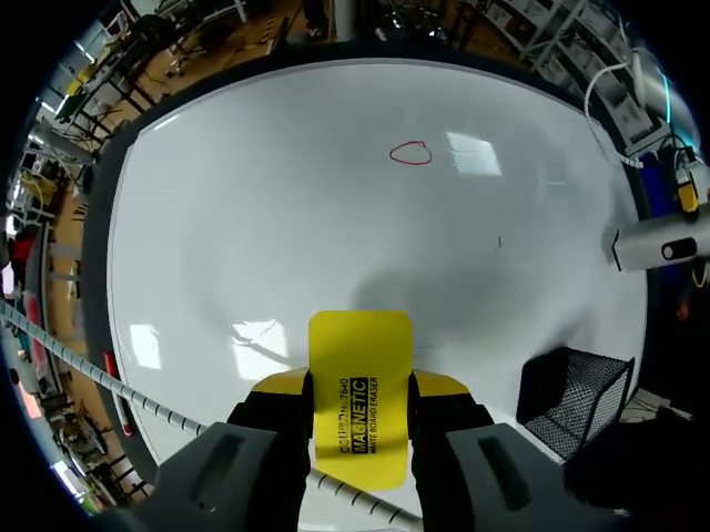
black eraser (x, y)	Can't see any black eraser
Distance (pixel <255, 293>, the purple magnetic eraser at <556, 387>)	Not in view
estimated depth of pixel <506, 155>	18.5 centimetres
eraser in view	Yes
